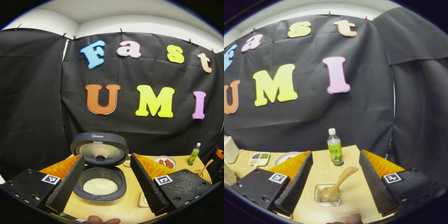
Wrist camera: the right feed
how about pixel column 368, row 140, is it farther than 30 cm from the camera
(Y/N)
Y.
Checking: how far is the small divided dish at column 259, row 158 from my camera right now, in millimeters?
441
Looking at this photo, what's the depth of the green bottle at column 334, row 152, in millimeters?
427
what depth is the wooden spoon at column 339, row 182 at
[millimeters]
218
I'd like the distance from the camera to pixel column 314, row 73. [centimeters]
65.4
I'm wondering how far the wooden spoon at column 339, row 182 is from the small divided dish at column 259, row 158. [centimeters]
58.0
